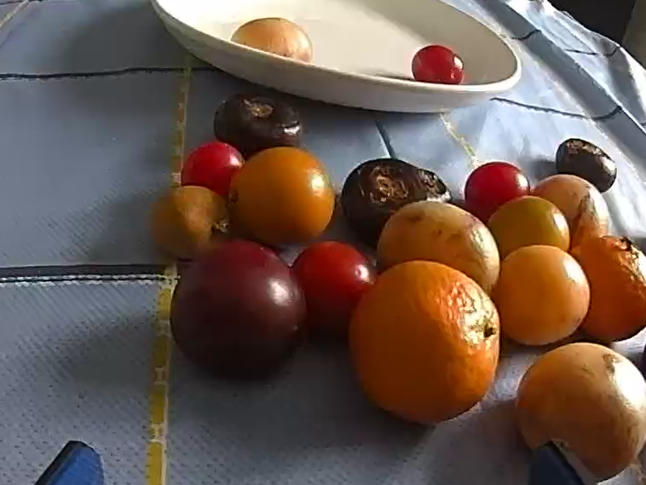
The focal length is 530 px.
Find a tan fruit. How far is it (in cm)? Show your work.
Position in the image: (447, 234)
Edge pixels: (382, 229), (497, 253)
Apparent size = √((497 − 382)² + (253 − 229)²) = 117 px
True size ≈ 4.1 cm
Depth = focal length × true size ÷ apparent size = 530 × 4.1 ÷ 117 = 18.6 cm
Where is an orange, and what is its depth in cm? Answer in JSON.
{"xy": [423, 330], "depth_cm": 13.5}
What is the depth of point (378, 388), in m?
0.141
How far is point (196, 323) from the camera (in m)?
0.143
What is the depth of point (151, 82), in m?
0.276
